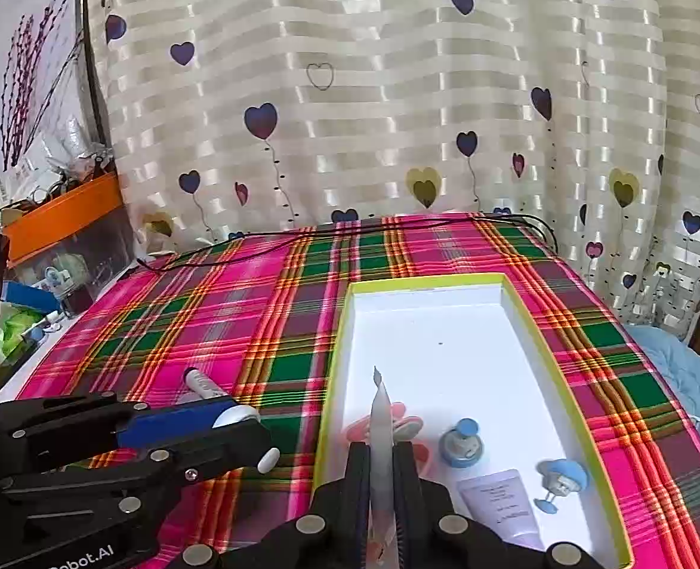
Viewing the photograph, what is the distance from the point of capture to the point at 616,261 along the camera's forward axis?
629 millimetres

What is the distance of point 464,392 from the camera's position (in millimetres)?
247

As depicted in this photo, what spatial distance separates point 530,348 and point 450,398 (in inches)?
3.11

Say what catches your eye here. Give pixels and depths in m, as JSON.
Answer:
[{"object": "rectangular lime-walled box", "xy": [524, 390], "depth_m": 0.238}, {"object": "flat serrated-edge sachet", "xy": [382, 445], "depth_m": 0.118}]

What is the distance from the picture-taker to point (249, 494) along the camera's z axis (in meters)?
0.199

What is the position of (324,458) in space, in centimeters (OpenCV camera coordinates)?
(-1.5, 9.6, 18.7)

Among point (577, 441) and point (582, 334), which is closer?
point (577, 441)

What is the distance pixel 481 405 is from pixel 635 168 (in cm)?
62.5

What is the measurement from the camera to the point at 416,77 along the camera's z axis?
0.544 m

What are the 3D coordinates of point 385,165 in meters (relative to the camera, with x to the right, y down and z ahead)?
(0.058, -0.211, 0.617)

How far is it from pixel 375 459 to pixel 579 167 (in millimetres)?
638

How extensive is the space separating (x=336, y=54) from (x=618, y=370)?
600 millimetres

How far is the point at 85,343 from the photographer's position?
0.434 m

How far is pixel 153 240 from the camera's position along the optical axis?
67.9 centimetres

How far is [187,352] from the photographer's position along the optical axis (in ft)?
1.169

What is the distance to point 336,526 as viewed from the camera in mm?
73

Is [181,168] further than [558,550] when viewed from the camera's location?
Yes

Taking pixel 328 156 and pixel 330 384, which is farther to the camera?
pixel 328 156
